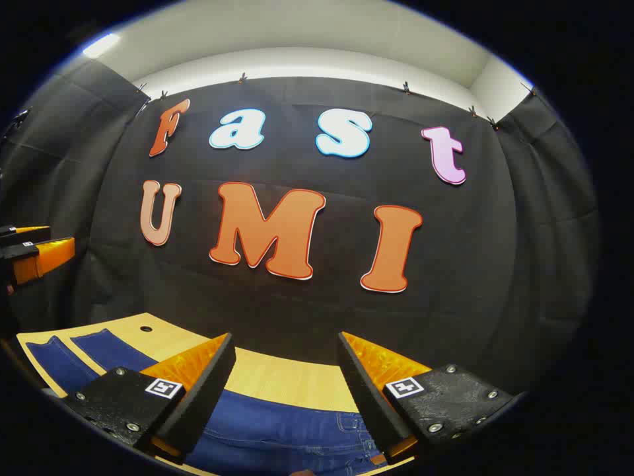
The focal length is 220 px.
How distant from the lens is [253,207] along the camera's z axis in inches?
27.47

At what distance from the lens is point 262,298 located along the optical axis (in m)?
0.692

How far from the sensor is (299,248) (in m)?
0.680

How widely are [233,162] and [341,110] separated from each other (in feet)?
1.659

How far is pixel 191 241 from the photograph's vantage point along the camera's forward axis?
0.717 m

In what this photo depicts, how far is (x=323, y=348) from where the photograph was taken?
2.256 feet

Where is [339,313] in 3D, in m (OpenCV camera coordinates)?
(0.082, 0.284, 0.675)

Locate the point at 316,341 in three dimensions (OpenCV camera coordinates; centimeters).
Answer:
(1.0, 42.3, 68.8)

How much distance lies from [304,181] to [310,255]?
0.284 meters

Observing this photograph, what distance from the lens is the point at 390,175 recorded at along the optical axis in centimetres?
69.1

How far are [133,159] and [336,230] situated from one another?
44.05 inches

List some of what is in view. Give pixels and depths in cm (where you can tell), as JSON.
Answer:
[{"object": "jeans", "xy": [282, 423]}, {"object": "desk", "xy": [282, 379], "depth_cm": 55.4}]

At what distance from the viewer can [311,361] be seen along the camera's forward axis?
0.696m

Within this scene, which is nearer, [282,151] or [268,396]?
[268,396]

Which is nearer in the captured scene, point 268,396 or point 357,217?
point 268,396

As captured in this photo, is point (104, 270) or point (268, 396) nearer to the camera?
point (268, 396)

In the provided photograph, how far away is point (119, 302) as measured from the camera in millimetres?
727

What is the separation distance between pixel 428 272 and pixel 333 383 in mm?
538
